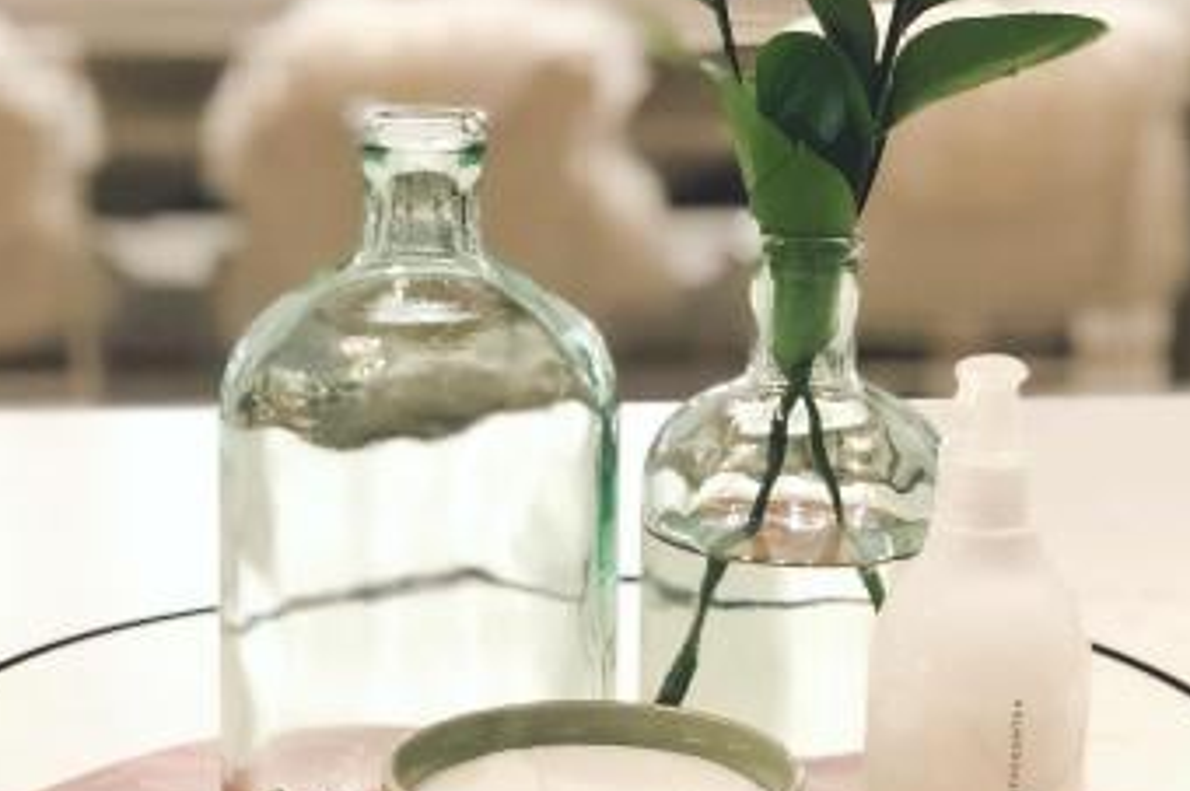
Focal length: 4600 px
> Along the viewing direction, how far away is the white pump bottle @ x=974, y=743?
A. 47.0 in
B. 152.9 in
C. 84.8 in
A
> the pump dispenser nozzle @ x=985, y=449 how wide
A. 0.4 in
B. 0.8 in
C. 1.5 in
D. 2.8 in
B
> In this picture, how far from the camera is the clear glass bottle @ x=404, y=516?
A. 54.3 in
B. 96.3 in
A
